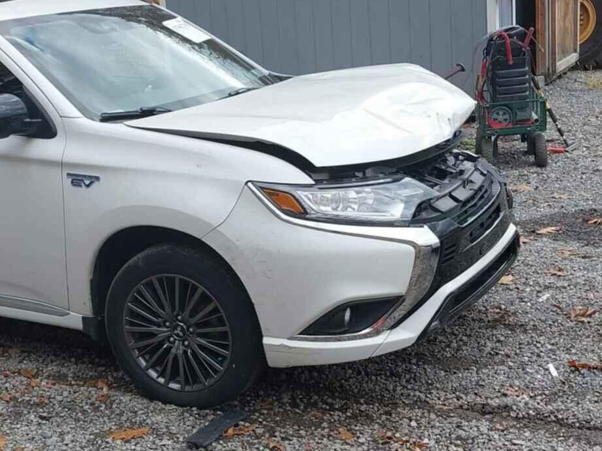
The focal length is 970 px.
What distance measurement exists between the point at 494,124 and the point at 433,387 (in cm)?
460

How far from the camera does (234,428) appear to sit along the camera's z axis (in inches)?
165

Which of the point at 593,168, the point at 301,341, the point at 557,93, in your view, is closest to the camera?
the point at 301,341

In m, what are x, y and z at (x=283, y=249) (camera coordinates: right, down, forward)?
(-0.07, 0.10, 3.93)

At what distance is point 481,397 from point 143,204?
174 centimetres

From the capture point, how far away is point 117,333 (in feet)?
14.5

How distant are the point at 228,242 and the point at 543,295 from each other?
7.87 ft

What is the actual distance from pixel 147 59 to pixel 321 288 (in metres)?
1.80

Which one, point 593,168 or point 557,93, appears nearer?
point 593,168

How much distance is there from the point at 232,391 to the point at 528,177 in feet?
16.8

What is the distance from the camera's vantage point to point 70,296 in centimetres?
451

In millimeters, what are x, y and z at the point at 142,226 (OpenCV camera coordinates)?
(-706, 6, 4260)

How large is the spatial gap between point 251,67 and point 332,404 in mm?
2177

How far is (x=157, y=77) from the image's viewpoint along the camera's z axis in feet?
16.2

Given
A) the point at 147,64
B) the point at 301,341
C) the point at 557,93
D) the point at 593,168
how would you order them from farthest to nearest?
1. the point at 557,93
2. the point at 593,168
3. the point at 147,64
4. the point at 301,341

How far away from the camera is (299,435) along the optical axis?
4129mm

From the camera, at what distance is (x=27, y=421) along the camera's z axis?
4317mm

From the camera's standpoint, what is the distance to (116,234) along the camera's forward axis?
4.31 m

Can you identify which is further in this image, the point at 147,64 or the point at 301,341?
the point at 147,64

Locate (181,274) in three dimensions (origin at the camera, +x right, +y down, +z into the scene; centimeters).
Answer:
(-52, 21, 415)

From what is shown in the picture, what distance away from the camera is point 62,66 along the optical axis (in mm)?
4641

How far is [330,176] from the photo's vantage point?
4.05 m
